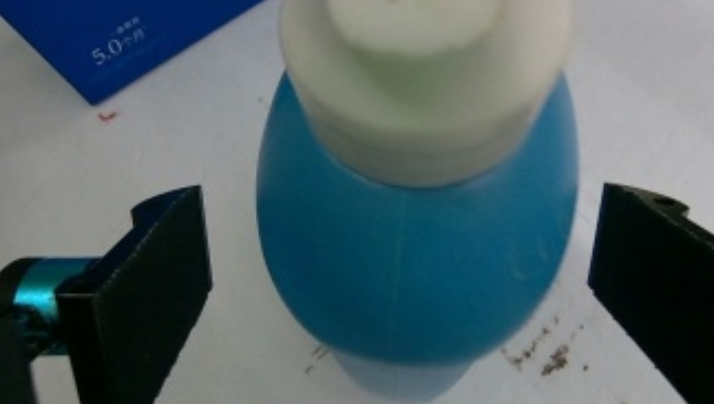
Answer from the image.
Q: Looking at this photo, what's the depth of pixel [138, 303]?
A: Somewhere near 7.4 centimetres.
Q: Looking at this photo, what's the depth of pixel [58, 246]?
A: Somewhere near 25.1 centimetres.
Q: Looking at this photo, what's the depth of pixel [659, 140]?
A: Somewhere near 25.0 centimetres.
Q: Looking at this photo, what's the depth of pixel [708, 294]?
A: Somewhere near 7.4 centimetres.
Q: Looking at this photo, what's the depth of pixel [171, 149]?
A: Somewhere near 26.9 centimetres.
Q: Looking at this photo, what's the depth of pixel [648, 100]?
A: Somewhere near 25.9 centimetres.
